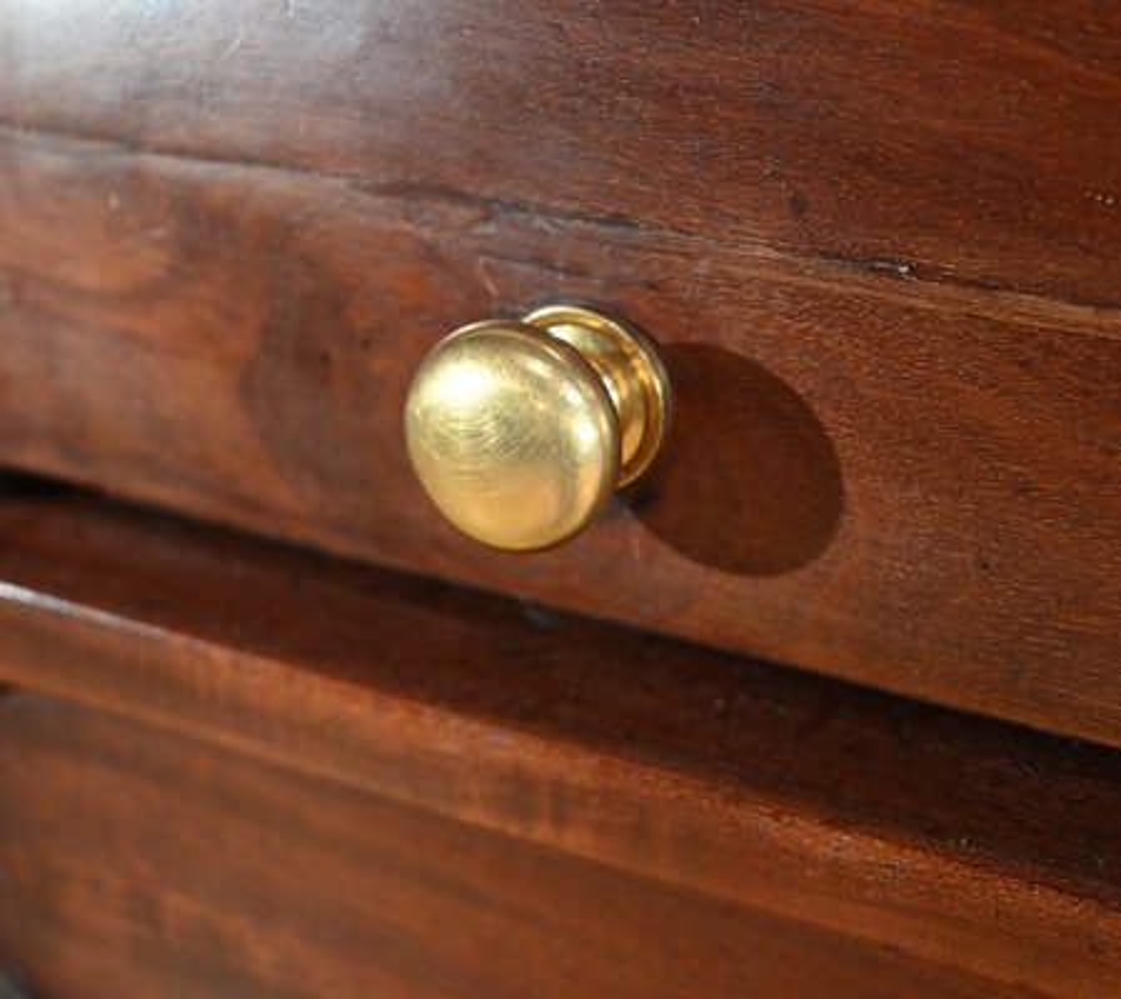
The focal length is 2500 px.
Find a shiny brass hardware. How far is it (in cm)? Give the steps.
Pixel: (535, 423)
Opposite edges: (420, 480), (657, 358)
Apparent span = √((657 - 420)² + (480 - 358)²) = 267 px
Actual span ≈ 3.5 cm
Distance from the camera = focal length × actual span / apparent span = 2500 × 3.5 / 267 = 32.8 cm
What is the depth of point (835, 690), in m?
0.372
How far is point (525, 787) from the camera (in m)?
0.363
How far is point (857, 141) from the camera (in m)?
0.324
